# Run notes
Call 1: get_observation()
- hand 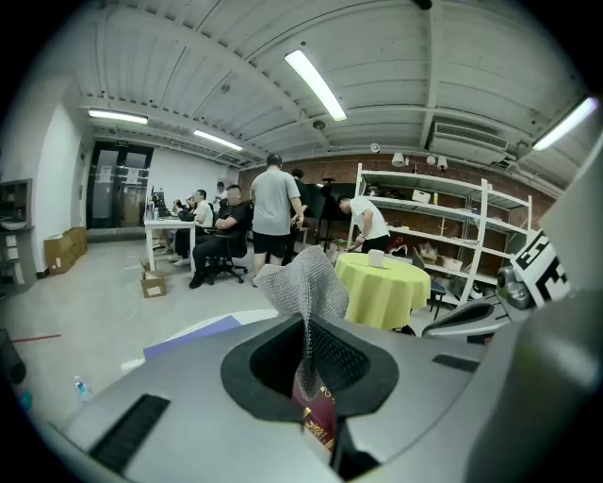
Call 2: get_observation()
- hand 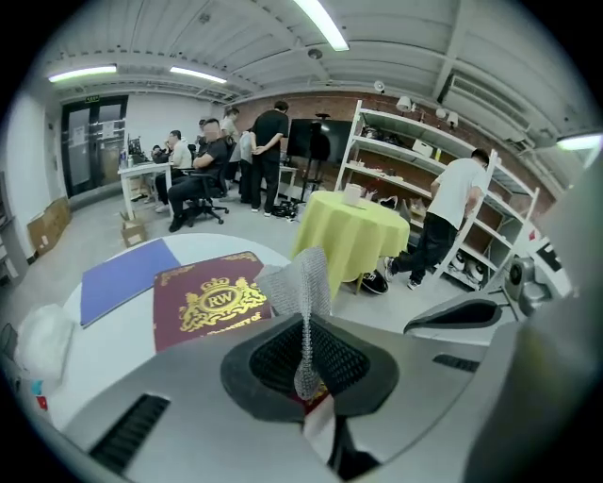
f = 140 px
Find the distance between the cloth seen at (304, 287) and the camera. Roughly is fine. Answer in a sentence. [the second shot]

The distance between the camera and the cloth seen at (304, 287) comes out to 12 cm.

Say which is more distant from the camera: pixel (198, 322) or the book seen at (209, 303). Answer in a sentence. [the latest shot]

Of pixel (198, 322) and the book seen at (209, 303), the one farther from the camera is the book seen at (209, 303).

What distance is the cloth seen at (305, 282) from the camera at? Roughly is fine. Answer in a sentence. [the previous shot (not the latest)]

The z-distance from the camera to the cloth seen at (305, 282) is 11 cm.

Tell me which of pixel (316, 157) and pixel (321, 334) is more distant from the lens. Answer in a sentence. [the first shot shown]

Looking at pixel (316, 157) and pixel (321, 334), the one further back is pixel (316, 157).

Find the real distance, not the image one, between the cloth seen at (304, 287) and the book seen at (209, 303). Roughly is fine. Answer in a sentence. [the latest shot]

The vector from the cloth seen at (304, 287) to the book seen at (209, 303) has a length of 11 cm.

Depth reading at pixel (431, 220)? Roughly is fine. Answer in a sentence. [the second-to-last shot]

Pixel (431, 220) lies at roughly 197 cm from the camera.

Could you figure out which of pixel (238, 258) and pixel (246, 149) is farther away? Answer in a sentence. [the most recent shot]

Checking pixel (238, 258) against pixel (246, 149), the farther from the camera turns out to be pixel (246, 149).

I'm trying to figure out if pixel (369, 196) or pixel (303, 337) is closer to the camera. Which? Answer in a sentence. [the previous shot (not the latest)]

Comparing pixel (369, 196) with pixel (303, 337), the nearer to the camera is pixel (303, 337).

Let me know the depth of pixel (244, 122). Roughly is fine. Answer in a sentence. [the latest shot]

From where the picture was taken, pixel (244, 122) is about 304 cm away.

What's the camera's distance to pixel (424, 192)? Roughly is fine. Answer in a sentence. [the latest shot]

The distance between the camera and pixel (424, 192) comes out to 150 cm.

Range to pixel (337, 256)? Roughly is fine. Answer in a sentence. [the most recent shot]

The camera is separated from pixel (337, 256) by 66 cm.

